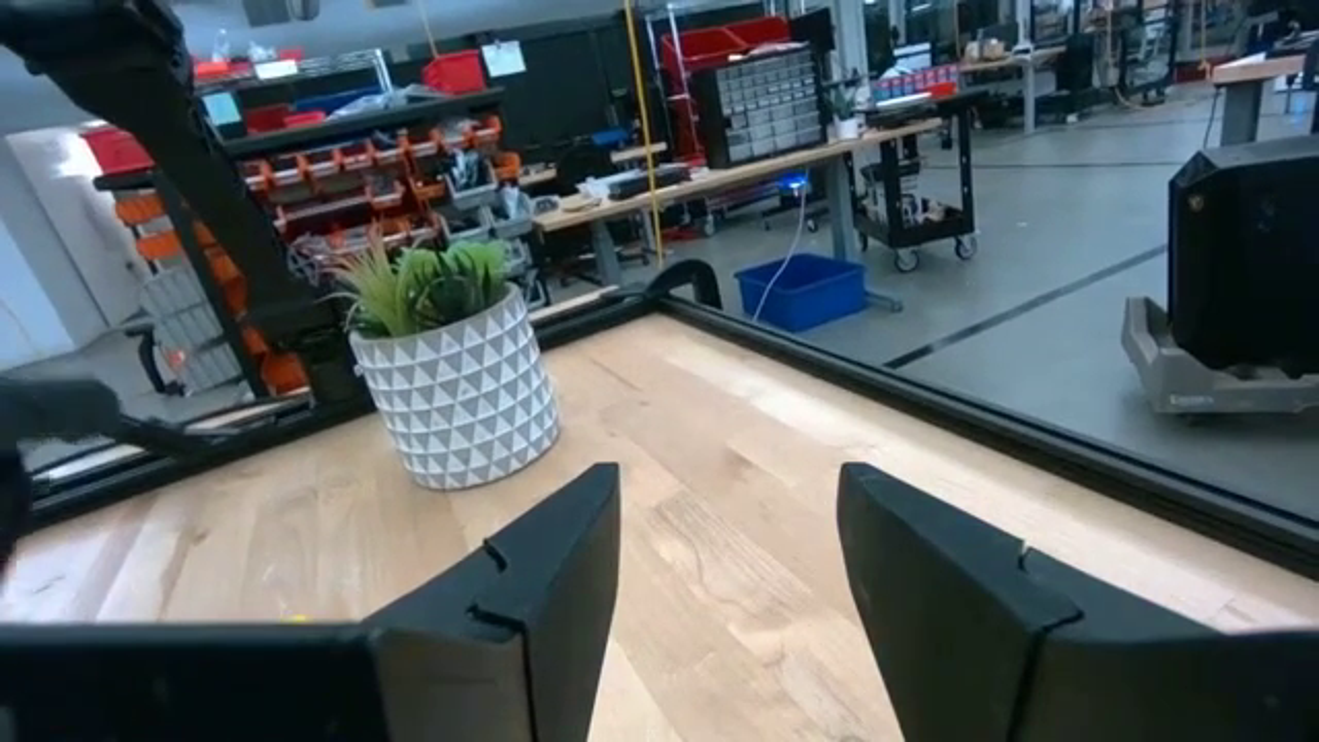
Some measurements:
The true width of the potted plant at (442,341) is 12.1 cm.
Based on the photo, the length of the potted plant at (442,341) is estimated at 17.8 cm.
